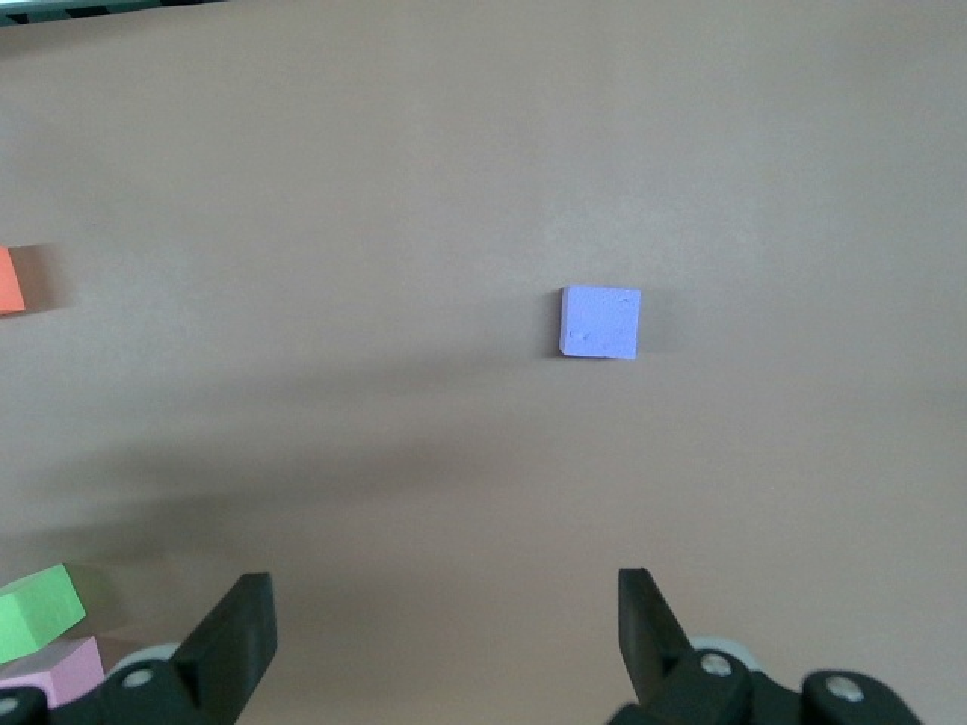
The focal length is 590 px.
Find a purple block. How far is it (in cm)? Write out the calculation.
Position in the image: (599, 316)
Endpoints: (562, 320), (636, 324)
Size in pixels = √((636 - 562)² + (324 - 320)²) = 74 px
Real size ≈ 6.1 cm
Depth = focal length × real size / size in pixels = 590 × 6.1 / 74 = 48.6 cm
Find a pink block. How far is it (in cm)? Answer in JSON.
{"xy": [65, 671], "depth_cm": 56.9}
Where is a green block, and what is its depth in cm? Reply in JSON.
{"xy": [41, 607], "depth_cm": 55.8}
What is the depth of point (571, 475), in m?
0.56
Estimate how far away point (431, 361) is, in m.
0.56
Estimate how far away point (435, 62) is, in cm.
53.2
